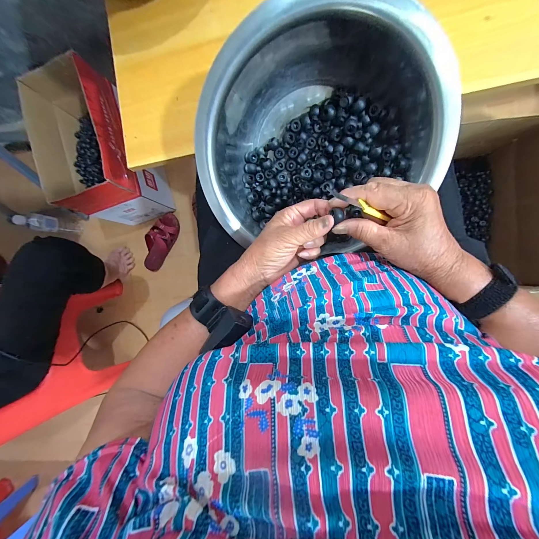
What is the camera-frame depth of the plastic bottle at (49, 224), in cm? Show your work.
Opposite edges: (11, 216), (80, 231)
Physical span across the line of sight ~ 27.7 cm
Span in pixels = sqrt((80 - 11)**2 + (231 - 216)**2) = 71 px
Focal length ~ 230 px
Depth = focal length * physical span / span in pixels = 230 * 27.7 / 71 = 89.7 cm
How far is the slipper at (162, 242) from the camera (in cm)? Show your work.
Opposite edges: (174, 214), (144, 266)
Physical span across the line of sight ~ 23.8 cm
Span in pixels = sqrt((174 - 144)**2 + (266 - 214)**2) = 60 px
Depth = focal length * physical span / span in pixels = 230 * 23.8 / 60 = 91.2 cm
